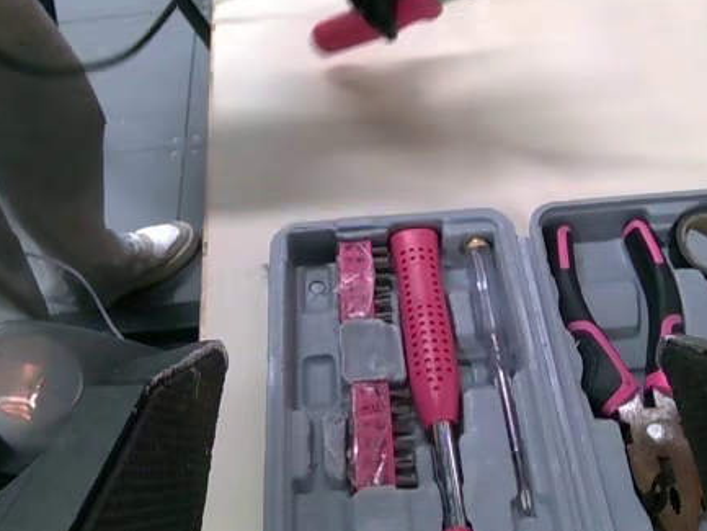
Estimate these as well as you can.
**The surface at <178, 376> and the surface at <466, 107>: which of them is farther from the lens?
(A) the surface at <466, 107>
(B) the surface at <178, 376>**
A

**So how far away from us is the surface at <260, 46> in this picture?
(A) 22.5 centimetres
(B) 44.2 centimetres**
B

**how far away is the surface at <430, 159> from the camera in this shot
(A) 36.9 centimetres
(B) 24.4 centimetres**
A

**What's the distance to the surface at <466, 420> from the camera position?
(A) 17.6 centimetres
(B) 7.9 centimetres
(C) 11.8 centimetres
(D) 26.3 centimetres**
D

